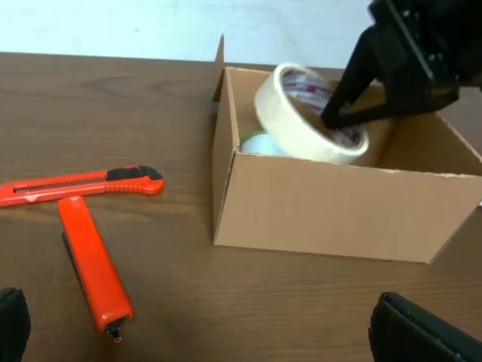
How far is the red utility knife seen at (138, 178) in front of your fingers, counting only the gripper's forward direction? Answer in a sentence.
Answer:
In the pointing direction, the distance still to close between the jaws and the red utility knife seen at (138, 178) is 24.5 cm.
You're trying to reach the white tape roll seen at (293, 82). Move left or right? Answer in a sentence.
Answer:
To line up with the white tape roll seen at (293, 82), the gripper must shift right.
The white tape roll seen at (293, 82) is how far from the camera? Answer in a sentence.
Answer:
The image puts the white tape roll seen at (293, 82) at a depth of 31.6 cm.
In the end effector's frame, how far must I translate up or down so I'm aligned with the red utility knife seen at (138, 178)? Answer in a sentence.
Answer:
The up/down offset of the red utility knife seen at (138, 178) from the tool axis, in the end effector's frame, is 8.2 cm down.
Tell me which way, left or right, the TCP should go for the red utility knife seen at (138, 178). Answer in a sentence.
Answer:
To line up with the red utility knife seen at (138, 178), the gripper must shift left.
